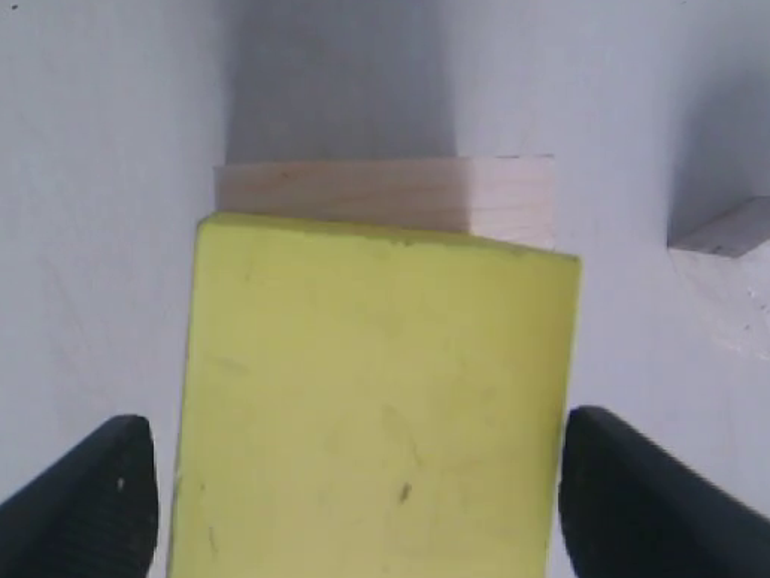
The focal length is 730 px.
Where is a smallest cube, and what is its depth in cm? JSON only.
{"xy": [755, 268], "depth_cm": 22.9}
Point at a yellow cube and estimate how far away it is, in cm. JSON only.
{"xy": [376, 372], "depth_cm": 11.2}
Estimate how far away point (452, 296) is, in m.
0.11
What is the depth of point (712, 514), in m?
0.08
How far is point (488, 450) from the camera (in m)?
0.12
